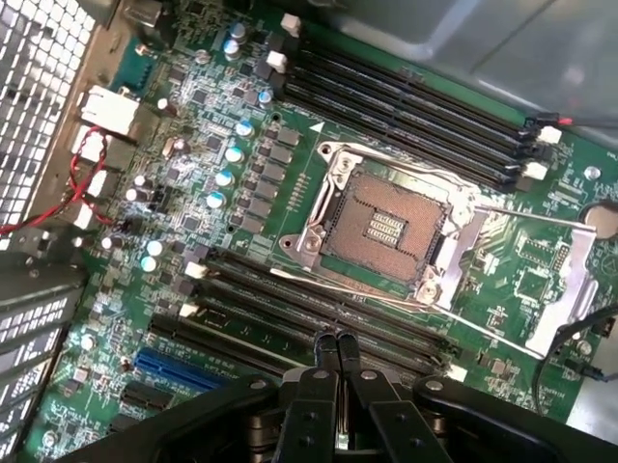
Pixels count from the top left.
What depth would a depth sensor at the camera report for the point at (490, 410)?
In this image, the depth of the point at (490, 410) is roughly 9.0 centimetres.
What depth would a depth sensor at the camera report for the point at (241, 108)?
In this image, the depth of the point at (241, 108) is roughly 21.0 centimetres.
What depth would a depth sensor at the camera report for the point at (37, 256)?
In this image, the depth of the point at (37, 256) is roughly 18.3 centimetres.
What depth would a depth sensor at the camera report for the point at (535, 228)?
In this image, the depth of the point at (535, 228) is roughly 21.6 centimetres.
